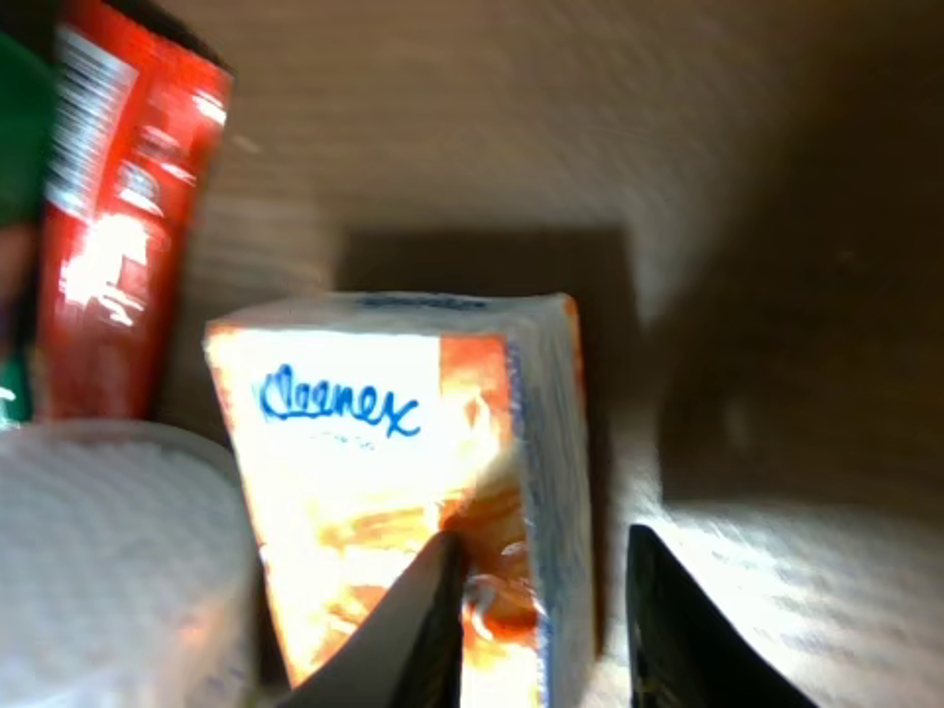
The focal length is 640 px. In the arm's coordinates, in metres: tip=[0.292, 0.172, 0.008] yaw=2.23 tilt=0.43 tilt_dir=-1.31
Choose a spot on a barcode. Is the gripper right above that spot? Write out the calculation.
Barcode: at (95, 77)
Going straight down, the gripper lands at: (531, 585)
Offset right in the picture ≈ -0.094 m
Offset up in the picture ≈ 0.076 m
Picture right, in the arm's axes = (cos(yaw), sin(yaw)) = (cos(2.23), sin(2.23)) = (-0.612, 0.790)
Picture up, in the arm's axes = (-sin(yaw), cos(yaw)) = (-0.790, -0.612)
Move = offset right * picture right + offset up * picture up = -0.094 * (-0.612, 0.790) + 0.076 * (-0.790, -0.612) = (-0.003, -0.121) m
New position = tip + move = (0.292, 0.172) + (-0.003, -0.121) = (0.289, 0.051) m
Distance to move = sqrt((-0.003)^2 + (-0.121)^2) = 0.121 m
Lined up (within 0.02 m)? 0.121 >= 0.02, so no
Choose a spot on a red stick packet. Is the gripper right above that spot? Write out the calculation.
Red stick packet: at (142, 79)
Going straight down, the gripper lands at: (531, 585)
Offset right in the picture ≈ -0.084 m
Offset up in the picture ≈ 0.076 m
Picture right, in the arm's axes = (cos(yaw), sin(yaw)) = (cos(2.23), sin(2.23)) = (-0.612, 0.790)
Picture up, in the arm's axes = (-sin(yaw), cos(yaw)) = (-0.790, -0.612)
Move = offset right * picture right + offset up * picture up = -0.084 * (-0.612, 0.790) + 0.076 * (-0.790, -0.612) = (-0.009, -0.113) m
New position = tip + move = (0.292, 0.172) + (-0.009, -0.113) = (0.283, 0.059) m
Distance to move = sqrt((-0.009)^2 + (-0.113)^2) = 0.113 m
Lined up (within 0.02 m)? 0.113 >= 0.02, so no
